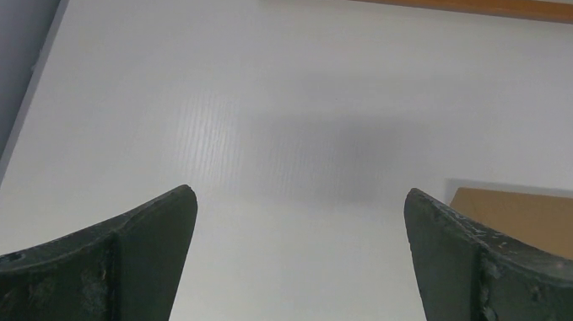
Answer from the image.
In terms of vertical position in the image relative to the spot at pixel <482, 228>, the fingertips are further up.
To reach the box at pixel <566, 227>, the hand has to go right.
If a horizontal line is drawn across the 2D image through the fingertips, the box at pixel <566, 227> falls below it.
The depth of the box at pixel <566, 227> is 36 centimeters.
